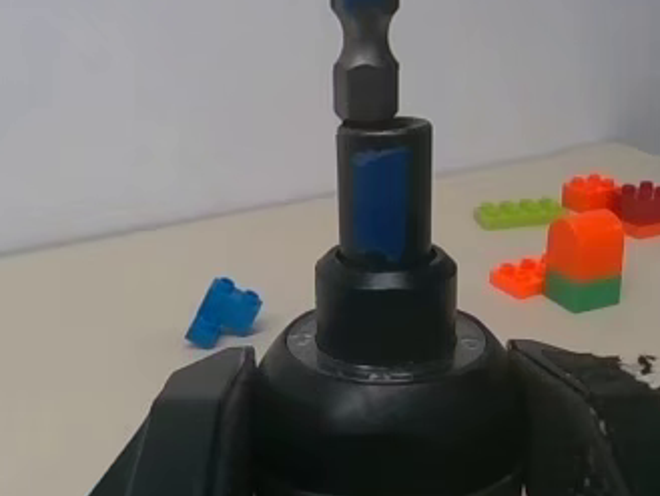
Question: How far does the camera sit from the point at (616, 310) in mm?
Answer: 451 millimetres

Question: How far does the camera sit from the point at (454, 428) in mm?
Answer: 83 millimetres

Question: How far does the camera sit from the point at (620, 468) in mm?
Answer: 67 millimetres

